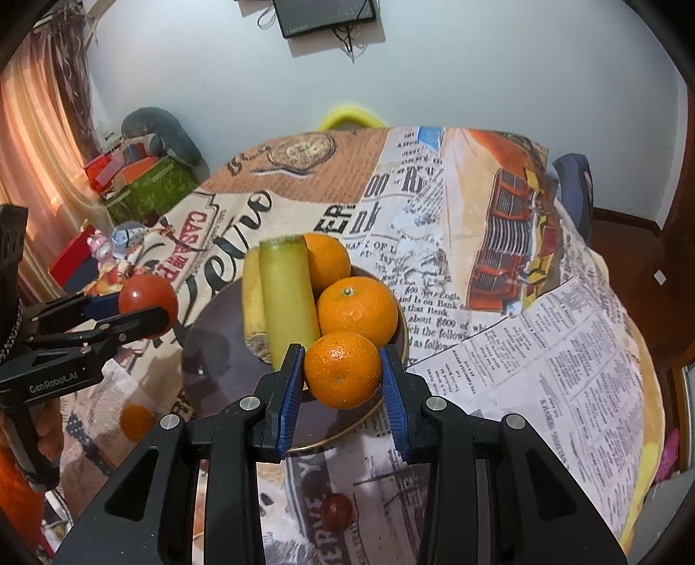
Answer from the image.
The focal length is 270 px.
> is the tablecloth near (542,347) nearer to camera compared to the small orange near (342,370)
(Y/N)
N
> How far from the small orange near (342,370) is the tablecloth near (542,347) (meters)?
It's about 0.176 meters.
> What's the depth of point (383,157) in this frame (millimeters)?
Somewhere near 416 millimeters.
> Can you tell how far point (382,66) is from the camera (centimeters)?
Depth: 84.0 centimeters.
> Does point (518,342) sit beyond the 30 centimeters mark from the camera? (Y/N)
N
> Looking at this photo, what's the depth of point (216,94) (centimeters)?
Point (216,94) sits about 101.8 centimeters away.
